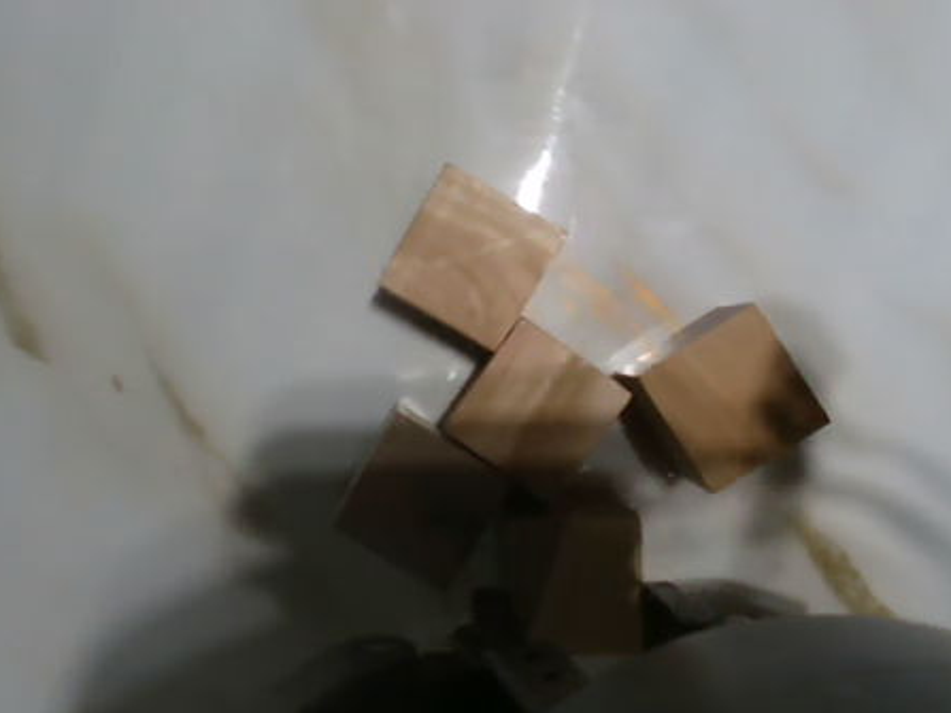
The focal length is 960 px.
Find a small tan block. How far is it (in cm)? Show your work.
Position in the image: (477, 247)
Endpoints: (411, 223), (530, 293)
Size in the image = √((530 - 411)² + (293 - 223)²) = 138 px
Actual size ≈ 2.9 cm
Distance from the camera = focal length × actual size / size in the image = 960 × 2.9 / 138 = 20.2 cm
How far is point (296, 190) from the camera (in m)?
0.231
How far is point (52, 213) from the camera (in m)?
0.233
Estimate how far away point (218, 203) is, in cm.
23.2
